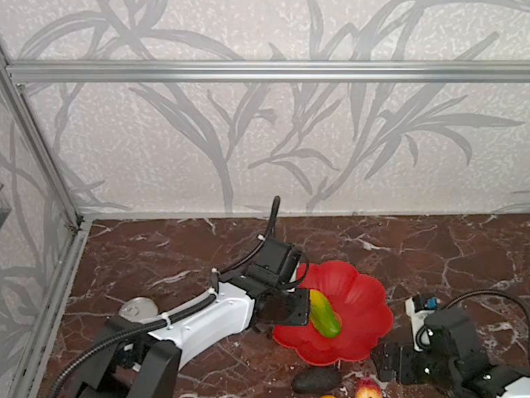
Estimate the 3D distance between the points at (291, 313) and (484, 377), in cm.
34.0
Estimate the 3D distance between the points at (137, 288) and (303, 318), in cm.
43.8
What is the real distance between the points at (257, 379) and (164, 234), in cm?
45.0
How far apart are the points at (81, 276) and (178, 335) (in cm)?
67.5
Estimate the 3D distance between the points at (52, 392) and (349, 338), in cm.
65.4
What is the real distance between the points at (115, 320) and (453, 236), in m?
0.897
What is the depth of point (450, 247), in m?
1.187
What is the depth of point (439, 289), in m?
1.101
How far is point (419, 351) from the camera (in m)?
0.808
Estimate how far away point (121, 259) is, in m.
1.156
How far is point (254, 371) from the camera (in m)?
0.978
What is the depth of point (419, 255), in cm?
117.1
